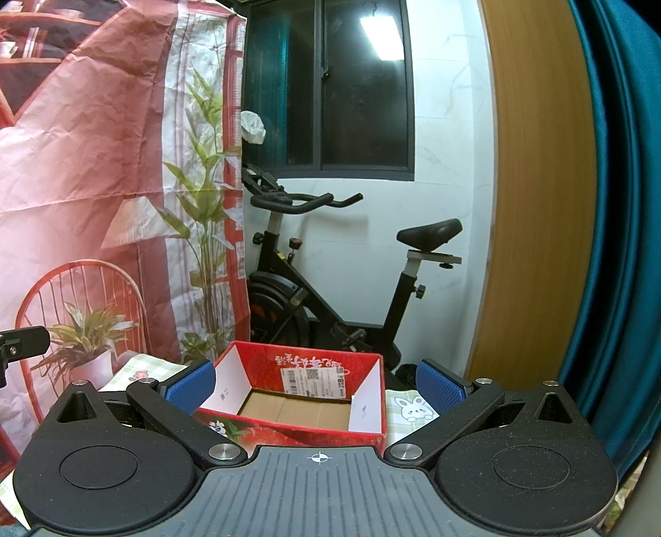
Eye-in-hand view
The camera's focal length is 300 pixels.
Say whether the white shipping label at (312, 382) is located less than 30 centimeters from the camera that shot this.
No.
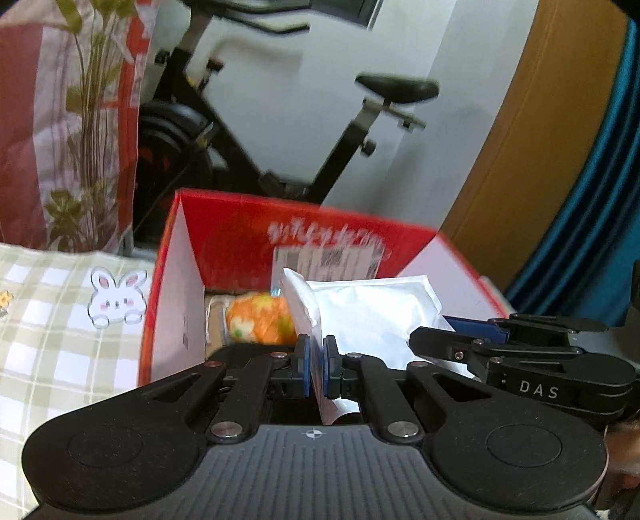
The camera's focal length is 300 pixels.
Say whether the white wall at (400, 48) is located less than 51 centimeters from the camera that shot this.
No.
